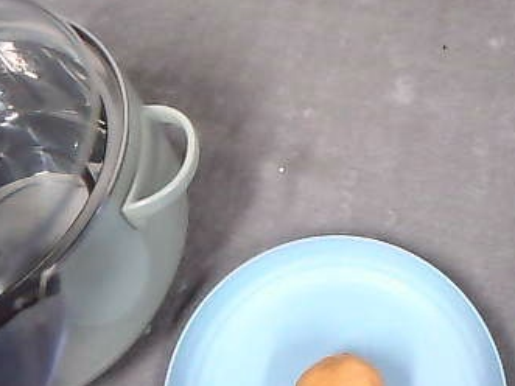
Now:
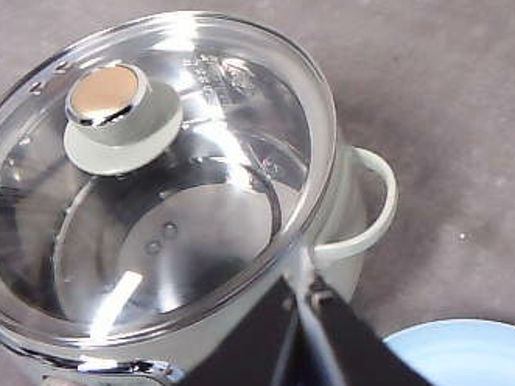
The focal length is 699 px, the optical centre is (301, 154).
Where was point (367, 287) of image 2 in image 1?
[202, 237]
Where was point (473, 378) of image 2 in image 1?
[313, 293]
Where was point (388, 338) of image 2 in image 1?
[227, 277]
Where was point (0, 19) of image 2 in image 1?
out of view
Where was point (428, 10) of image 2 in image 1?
out of view
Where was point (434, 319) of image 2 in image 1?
[270, 250]
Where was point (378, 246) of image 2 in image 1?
[206, 197]
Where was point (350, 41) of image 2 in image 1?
[142, 8]
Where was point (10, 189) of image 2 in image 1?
out of view
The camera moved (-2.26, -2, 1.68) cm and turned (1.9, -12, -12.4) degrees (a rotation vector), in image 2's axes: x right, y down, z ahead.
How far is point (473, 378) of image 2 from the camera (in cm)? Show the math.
Match in image 1: (313, 293)
Lens distortion: small
With the camera's turn undone = (313, 293) rotated by (-1.9, 12, 12.4) degrees = (428, 336)
Shift in x = 428 − 473 = -45 px
Pixels from centre = 428 − 301 = 127 px
Depth = (focal length × move right − pixels from centre × move ahead) / shift = (699 × (-2.26) − 127 × 1.68) / (-45) = (-1579.74 − 213.36) / (-45) = -1793.1 / (-45) = 39.8 cm
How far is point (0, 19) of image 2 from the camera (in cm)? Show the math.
Match in image 1: out of view, so can't triangulate
Depth ≈ 70.6 cm
